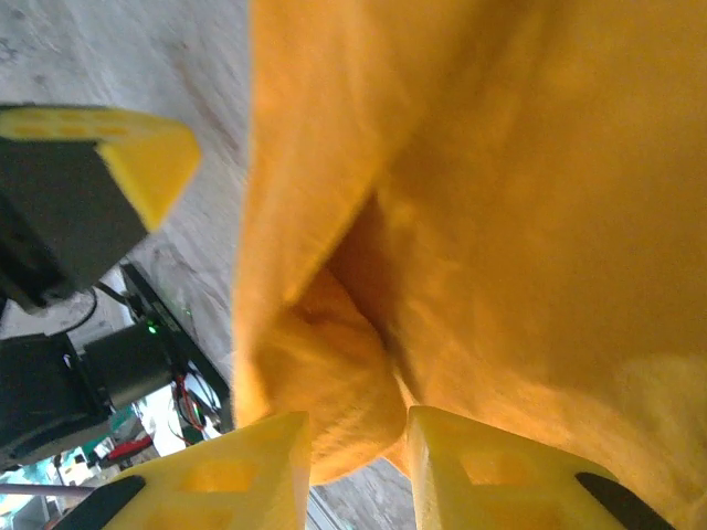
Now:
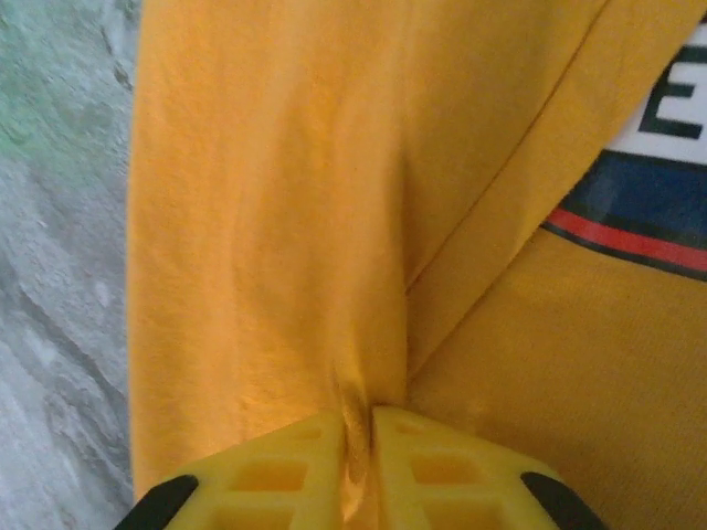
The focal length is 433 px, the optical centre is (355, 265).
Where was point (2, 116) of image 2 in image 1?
out of view
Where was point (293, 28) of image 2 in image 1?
out of view
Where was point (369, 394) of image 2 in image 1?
moved
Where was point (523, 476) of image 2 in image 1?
on the gripper
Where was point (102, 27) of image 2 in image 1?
out of view
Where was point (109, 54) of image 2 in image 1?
out of view
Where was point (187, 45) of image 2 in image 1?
out of view
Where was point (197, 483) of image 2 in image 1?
on the gripper
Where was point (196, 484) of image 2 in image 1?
on the gripper
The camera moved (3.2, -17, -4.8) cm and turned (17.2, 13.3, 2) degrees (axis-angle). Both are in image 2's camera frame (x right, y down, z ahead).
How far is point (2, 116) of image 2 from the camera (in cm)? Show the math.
Same point in image 1: out of view, so can't triangulate
Estimated depth ≈ 19.6 cm
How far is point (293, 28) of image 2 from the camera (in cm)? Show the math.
Same point in image 1: out of view, so can't triangulate
Estimated depth ≈ 9.2 cm
